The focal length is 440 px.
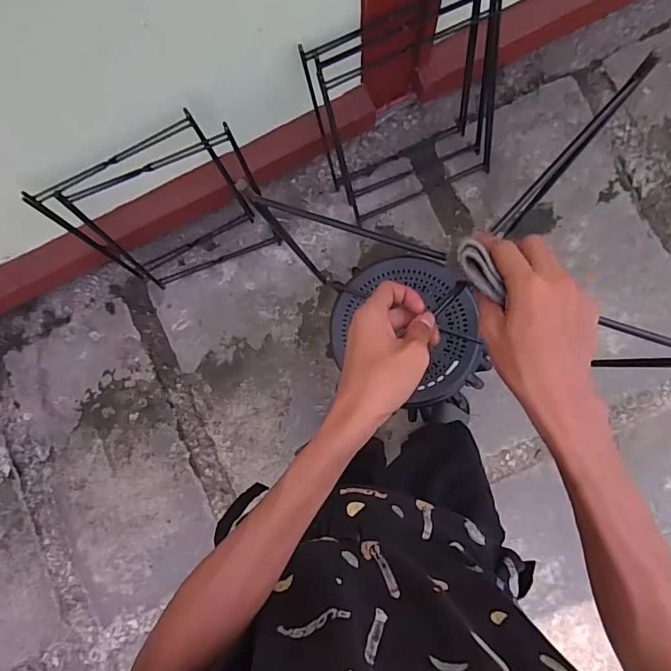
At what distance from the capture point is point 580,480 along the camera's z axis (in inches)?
12.60

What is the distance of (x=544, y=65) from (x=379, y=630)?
1.752 m

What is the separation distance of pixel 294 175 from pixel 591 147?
0.960m

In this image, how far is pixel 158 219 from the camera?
138.7 centimetres

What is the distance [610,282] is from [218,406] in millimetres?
1314

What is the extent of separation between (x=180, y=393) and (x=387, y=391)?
4.178 ft

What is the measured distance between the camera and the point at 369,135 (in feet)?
5.108

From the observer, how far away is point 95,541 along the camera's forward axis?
141.3 cm

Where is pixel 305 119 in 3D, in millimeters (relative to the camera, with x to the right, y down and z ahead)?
(-86, -602, 1244)

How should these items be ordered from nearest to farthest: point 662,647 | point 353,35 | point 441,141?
point 662,647 → point 353,35 → point 441,141

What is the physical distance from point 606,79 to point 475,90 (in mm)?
523

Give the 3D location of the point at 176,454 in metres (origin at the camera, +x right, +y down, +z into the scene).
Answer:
(-0.533, 0.399, 1.444)

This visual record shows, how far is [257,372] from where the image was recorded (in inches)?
56.91

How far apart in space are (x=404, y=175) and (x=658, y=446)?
1.164 metres

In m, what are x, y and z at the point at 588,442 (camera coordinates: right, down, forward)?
(0.182, 0.078, 0.323)

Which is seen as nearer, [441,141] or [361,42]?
[361,42]

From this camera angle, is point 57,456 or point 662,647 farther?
point 57,456

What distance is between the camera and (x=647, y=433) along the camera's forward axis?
1.376m

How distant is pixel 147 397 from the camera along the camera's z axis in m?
1.467

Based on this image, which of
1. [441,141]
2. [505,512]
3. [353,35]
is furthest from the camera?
[441,141]

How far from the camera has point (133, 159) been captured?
1125 mm

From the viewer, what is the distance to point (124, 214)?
1.301 metres

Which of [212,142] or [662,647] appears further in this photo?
[212,142]
